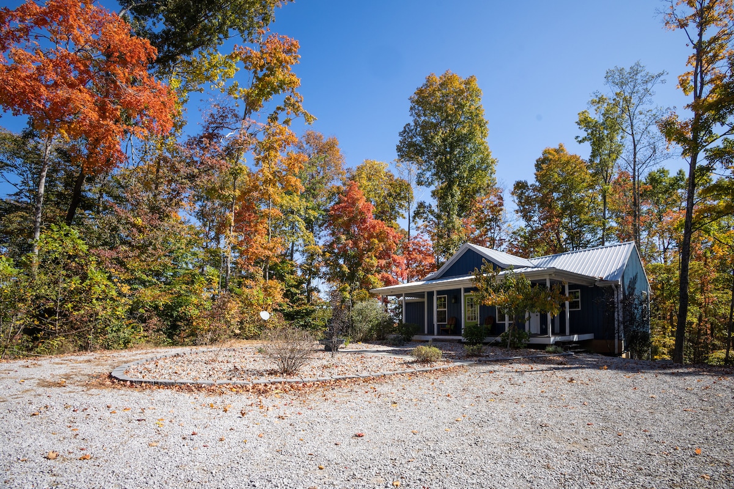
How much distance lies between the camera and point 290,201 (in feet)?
64.8

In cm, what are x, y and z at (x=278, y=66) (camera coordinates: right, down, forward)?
(-378, -755, 1647)

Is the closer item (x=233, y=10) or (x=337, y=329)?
(x=337, y=329)

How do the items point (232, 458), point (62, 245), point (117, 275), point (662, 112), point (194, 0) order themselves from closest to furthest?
point (232, 458), point (62, 245), point (117, 275), point (194, 0), point (662, 112)

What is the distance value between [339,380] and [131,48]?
11902 millimetres

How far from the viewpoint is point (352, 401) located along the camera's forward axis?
5.69 m

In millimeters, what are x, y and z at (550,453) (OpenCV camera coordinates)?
(1682, 1918, 3557)

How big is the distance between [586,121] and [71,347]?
87.0ft

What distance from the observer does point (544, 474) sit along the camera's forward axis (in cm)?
311

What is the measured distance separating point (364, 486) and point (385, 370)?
5.55m

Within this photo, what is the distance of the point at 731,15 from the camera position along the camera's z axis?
11344 millimetres

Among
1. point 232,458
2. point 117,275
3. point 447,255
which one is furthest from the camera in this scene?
point 447,255

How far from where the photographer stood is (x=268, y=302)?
1705 cm

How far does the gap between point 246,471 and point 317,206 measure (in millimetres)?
23126

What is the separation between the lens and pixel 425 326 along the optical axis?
17922 mm

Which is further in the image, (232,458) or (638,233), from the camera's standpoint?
(638,233)

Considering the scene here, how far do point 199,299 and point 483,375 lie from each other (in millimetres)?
10389

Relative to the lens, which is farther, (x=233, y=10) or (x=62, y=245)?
(x=233, y=10)

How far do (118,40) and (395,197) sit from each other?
18330mm

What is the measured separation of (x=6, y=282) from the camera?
8734mm

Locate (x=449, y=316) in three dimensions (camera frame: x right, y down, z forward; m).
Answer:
(3.72, 3.25, 17.50)

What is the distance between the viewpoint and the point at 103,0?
520 inches

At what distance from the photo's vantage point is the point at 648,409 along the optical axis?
5.10 meters
